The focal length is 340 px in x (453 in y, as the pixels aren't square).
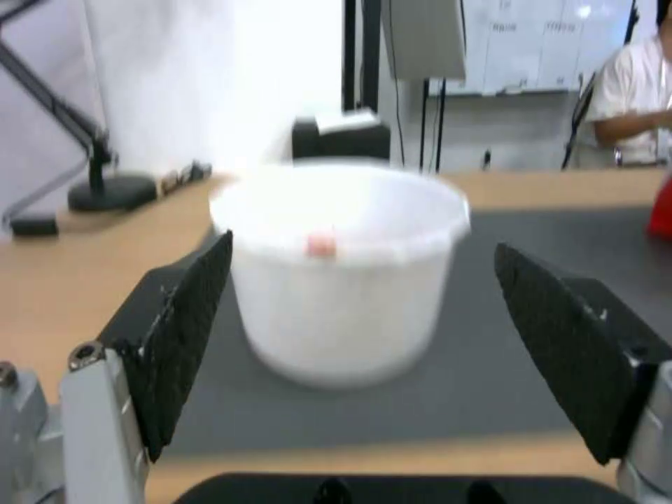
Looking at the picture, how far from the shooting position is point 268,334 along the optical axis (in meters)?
0.26

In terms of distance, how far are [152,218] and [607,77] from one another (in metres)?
2.27

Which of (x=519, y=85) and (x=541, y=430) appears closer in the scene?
(x=541, y=430)

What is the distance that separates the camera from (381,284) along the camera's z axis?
226 millimetres

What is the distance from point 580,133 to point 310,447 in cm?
234.7

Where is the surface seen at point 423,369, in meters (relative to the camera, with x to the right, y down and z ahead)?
(0.074, 0.072, 0.281)

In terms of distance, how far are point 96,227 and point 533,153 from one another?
3442mm

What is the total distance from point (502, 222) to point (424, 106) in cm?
234.5

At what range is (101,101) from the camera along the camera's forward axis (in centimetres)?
72.2

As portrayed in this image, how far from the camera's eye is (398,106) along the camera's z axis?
2886 millimetres

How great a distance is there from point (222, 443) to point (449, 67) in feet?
5.98

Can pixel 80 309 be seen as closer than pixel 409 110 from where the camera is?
Yes

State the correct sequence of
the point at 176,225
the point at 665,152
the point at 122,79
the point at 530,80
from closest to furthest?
the point at 176,225, the point at 122,79, the point at 665,152, the point at 530,80

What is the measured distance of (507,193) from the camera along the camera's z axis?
2.221 feet

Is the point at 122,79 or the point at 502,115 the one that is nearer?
the point at 122,79

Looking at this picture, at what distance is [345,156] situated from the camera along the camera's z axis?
2.205 feet

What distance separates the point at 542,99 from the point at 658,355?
138.79 inches

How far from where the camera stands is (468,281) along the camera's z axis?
1.297ft

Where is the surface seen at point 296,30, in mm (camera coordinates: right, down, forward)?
(-82, -357, 726)

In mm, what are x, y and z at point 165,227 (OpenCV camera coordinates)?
(-263, -29, 527)

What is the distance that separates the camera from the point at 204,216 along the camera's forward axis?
56.8 cm

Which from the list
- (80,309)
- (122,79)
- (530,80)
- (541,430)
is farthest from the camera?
(530,80)

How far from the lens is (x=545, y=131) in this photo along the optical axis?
9.980 ft
